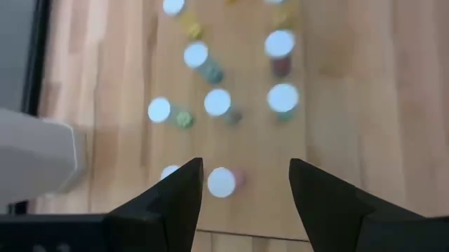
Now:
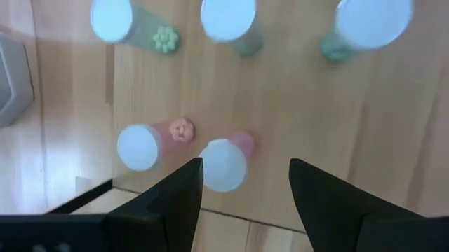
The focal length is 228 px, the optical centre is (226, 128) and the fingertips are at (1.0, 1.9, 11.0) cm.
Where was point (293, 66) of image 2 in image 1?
[261, 128]
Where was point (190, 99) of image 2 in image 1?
[200, 153]
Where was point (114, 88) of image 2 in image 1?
[151, 152]
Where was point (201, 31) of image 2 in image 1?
[205, 112]
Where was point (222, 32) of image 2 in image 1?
[215, 111]
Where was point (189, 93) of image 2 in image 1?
[199, 149]
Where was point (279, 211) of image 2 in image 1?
[274, 224]
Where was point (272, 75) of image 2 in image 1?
[249, 134]
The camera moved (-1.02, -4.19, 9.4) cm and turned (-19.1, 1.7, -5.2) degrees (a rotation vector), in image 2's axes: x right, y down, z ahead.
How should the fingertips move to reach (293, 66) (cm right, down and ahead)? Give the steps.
In image 1: (261, 128)
Lens distortion: small
Without the rotation = (261, 128) rotated by (19.1, -1.7, 5.2) degrees = (259, 52)
Shift in x = 259 - 293 = -34 px
Pixels from centre = 259 - 226 = 33 px
Depth = (focal length * move right - pixels from centre * move ahead) / shift = (228 * (-1.02) - 33 * 9.4) / (-34) = (-232.56 - 310.2) / (-34) = -542.76 / (-34) = 16.0 cm
Right of the camera = (x - centre x) * depth / focal length = (293 - 226) * 16.0 / 228 = 4.7 cm
Down from the camera = (y - centre y) * depth / focal length = (66 - 128) * 16.0 / 228 = -4.4 cm
From the fingertips = (right, down, depth) - fingertips = (4.7, -4.4, 16.0) - (1.0, 1.9, 11.0) = (3.7, -6.3, 5.0) cm
Is that point where the fingertips would close? no
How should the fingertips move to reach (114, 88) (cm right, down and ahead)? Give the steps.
In image 1: (151, 152)
Lens distortion: small
Without the rotation = (151, 152) rotated by (19.1, -1.7, 5.2) degrees = (143, 67)
Shift in x = 143 - 114 = 29 px
Pixels from centre = 143 - 226 = -83 px
Depth = (focal length * move right - pixels from centre * move ahead) / shift = (228 * (-1.02) - (-83) * 9.4) / 29 = (-232.56 - (-780.2)) / 29 = 547.64 / 29 = 18.9 cm
Right of the camera = (x - centre x) * depth / focal length = (114 - 226) * 18.9 / 228 = -9.3 cm
Down from the camera = (y - centre y) * depth / focal length = (88 - 128) * 18.9 / 228 = -3.3 cm
From the fingertips = (right, down, depth) - fingertips = (-9.3, -3.3, 18.9) - (1.0, 1.9, 11.0) = (-10.3, -5.2, 7.9) cm
Is that point where the fingertips would close? no
